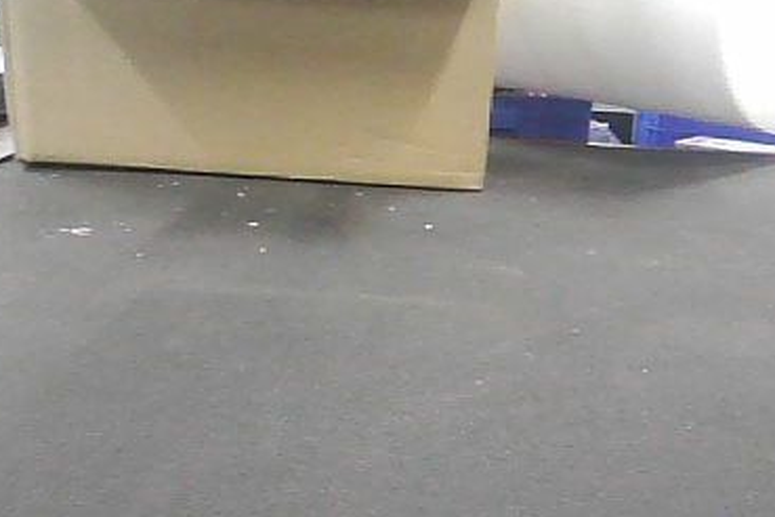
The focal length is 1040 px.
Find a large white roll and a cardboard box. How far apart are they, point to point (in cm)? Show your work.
Large white roll: at (731, 36), depth ~ 102.6 cm
Cardboard box: at (301, 66), depth ~ 94.5 cm
Difference across the image ~ 41.5 cm
Depth difference = 102.6 - 94.5 = 8.1 cm
Straight-line distance = sqrt(difference across the image**2 + depth difference**2) = sqrt(41.5**2 + 8.1**2) = 42.3 cm
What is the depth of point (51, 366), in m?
0.537
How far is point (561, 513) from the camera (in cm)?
42.2
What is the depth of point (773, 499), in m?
0.445
